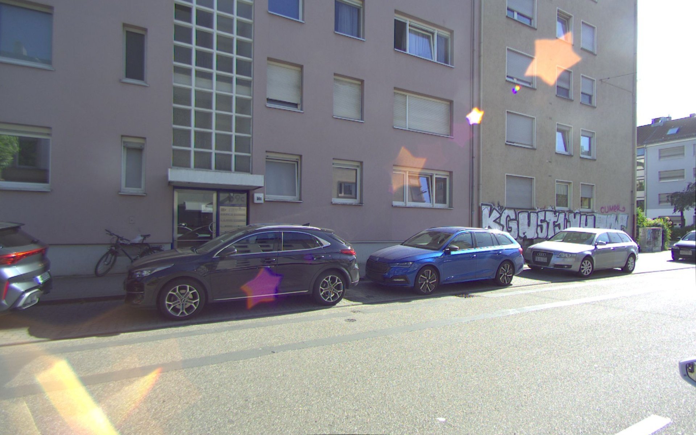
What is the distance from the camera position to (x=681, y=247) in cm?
1667

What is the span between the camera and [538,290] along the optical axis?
853 cm

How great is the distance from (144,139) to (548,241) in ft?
41.0

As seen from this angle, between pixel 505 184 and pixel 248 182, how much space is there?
1183cm

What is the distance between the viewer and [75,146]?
8613mm

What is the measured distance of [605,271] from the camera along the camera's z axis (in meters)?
11.8

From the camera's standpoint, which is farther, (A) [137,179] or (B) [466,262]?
(A) [137,179]

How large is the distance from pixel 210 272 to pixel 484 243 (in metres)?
6.62

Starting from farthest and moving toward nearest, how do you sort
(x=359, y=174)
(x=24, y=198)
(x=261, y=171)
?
(x=359, y=174) → (x=261, y=171) → (x=24, y=198)

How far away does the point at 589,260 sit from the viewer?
11.4 m

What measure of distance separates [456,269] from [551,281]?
320 centimetres

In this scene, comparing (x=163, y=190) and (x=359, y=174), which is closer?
(x=163, y=190)

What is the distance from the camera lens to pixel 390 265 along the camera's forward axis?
26.3 feet

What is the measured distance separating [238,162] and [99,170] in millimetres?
3440

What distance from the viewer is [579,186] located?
62.7 feet

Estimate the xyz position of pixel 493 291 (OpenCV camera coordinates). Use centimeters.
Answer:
(334, 160, 834)

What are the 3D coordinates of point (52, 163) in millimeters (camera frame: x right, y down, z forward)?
(-7013, -1272, 8395)

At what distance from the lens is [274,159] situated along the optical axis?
11330 millimetres

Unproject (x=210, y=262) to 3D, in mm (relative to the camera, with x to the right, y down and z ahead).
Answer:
(-2343, 682, 5953)

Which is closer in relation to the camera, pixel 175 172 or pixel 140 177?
pixel 175 172

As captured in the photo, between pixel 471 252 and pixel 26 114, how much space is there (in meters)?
10.9

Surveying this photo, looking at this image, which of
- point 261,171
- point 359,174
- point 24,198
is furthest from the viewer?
point 359,174

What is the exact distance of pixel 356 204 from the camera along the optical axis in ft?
40.4
